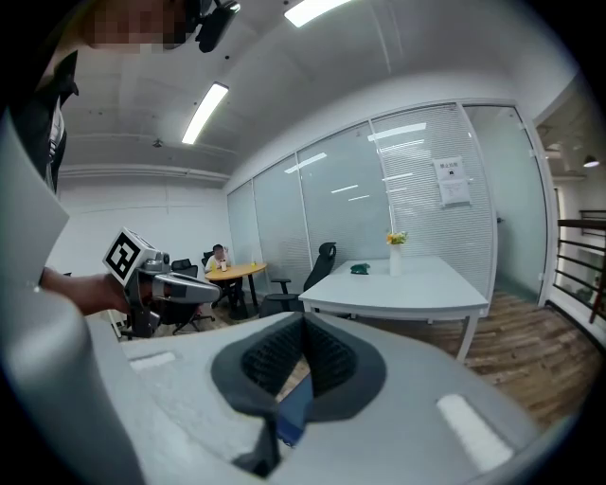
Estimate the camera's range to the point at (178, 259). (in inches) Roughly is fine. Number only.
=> 89
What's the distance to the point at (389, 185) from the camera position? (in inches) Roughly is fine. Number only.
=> 53
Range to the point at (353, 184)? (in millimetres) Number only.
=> 1570
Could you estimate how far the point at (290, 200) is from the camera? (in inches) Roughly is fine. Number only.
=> 83
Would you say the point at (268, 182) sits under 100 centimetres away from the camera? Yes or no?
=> No.
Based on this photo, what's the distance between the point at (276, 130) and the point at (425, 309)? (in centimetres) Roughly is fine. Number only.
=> 305
